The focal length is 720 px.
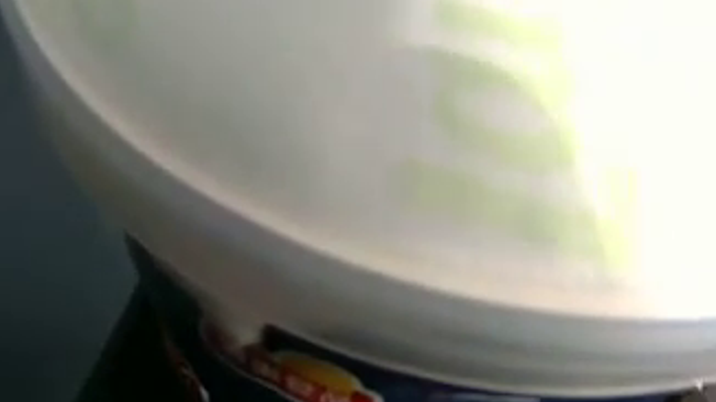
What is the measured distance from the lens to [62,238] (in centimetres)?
25.2

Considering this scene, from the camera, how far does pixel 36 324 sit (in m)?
0.23

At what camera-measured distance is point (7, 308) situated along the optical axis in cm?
23.5

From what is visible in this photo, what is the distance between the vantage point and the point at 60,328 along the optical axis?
0.23 meters

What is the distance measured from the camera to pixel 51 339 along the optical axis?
232mm

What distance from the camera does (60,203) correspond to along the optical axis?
25.9 cm

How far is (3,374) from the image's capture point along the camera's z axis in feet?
0.73

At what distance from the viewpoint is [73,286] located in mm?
243
